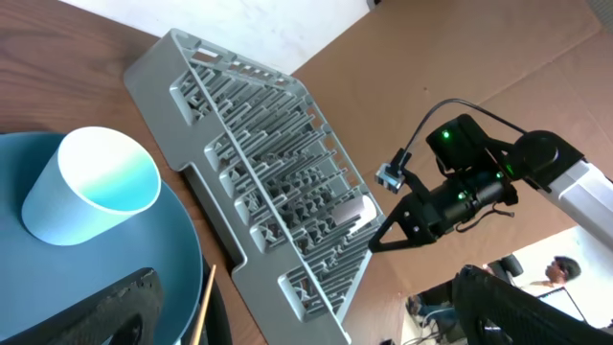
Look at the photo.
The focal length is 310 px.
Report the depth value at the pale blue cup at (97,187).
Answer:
11.0 in.
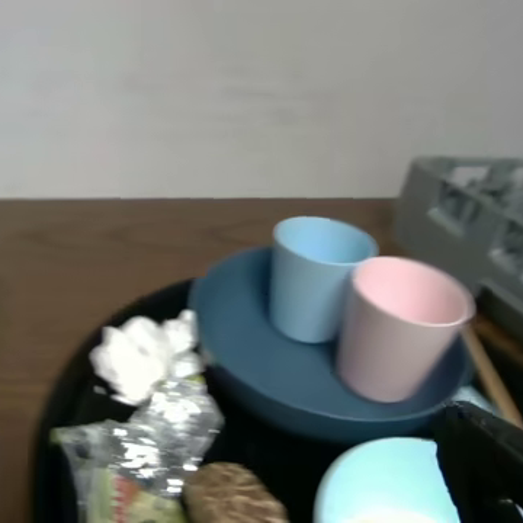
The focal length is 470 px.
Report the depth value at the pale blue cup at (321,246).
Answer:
15.2 in.
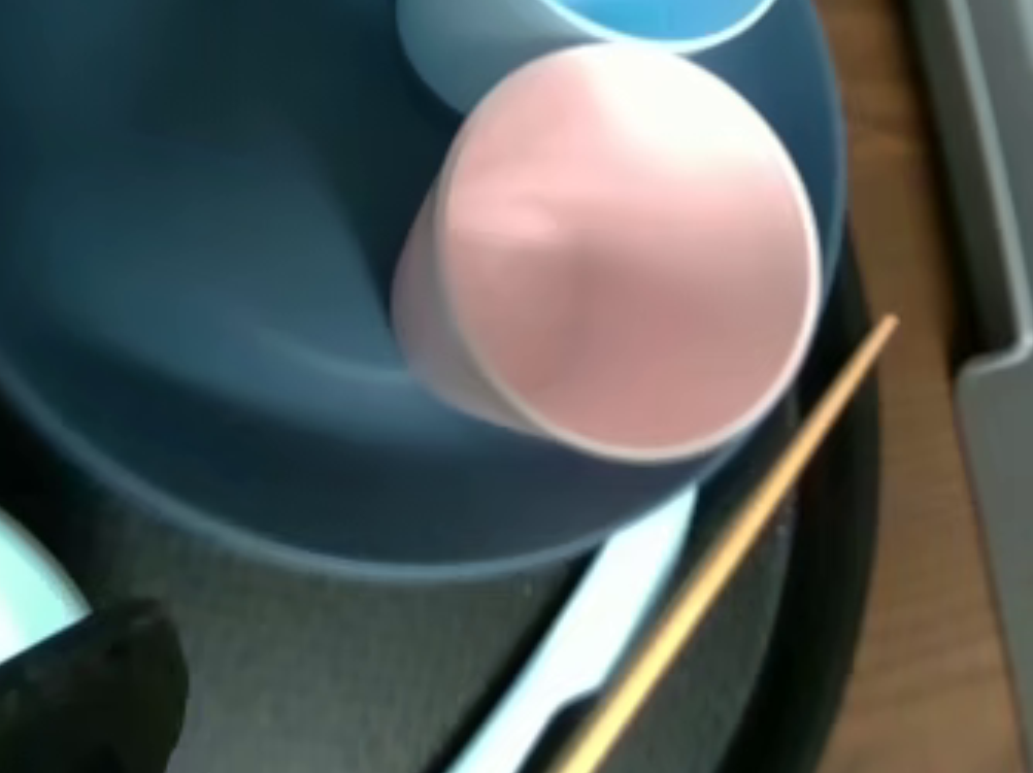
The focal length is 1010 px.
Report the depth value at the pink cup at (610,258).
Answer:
8.8 in.
